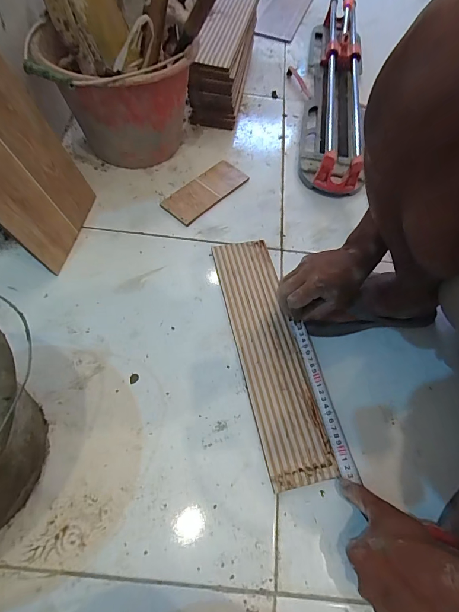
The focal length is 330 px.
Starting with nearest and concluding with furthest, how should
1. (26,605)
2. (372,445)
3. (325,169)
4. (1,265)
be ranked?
(26,605) < (372,445) < (1,265) < (325,169)

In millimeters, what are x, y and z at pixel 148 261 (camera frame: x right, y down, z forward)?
(-144, -79, 591)

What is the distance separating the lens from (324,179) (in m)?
0.673

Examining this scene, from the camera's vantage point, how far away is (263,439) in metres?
0.452

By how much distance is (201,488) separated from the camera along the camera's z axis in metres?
0.424

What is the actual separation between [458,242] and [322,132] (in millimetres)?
603

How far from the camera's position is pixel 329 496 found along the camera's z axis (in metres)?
0.431

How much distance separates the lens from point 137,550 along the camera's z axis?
0.392 m

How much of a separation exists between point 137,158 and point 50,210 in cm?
22.4

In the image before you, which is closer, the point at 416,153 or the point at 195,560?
the point at 416,153

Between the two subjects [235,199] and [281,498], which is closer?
[281,498]

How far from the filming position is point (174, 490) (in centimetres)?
42.2

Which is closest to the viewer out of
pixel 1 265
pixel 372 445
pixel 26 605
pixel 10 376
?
pixel 10 376

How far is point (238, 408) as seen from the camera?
477mm

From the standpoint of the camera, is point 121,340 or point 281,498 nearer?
point 281,498

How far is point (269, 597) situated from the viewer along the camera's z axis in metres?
0.379

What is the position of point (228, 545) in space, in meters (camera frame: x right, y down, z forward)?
(-0.001, 0.288, 0.400)

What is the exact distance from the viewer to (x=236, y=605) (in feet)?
1.227

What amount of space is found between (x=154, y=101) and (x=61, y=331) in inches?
16.22

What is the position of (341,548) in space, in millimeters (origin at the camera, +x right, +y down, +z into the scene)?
(137, 296, 406)

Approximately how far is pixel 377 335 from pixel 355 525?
0.271 metres

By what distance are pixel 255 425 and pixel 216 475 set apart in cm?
8.3

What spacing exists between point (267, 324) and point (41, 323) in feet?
1.167
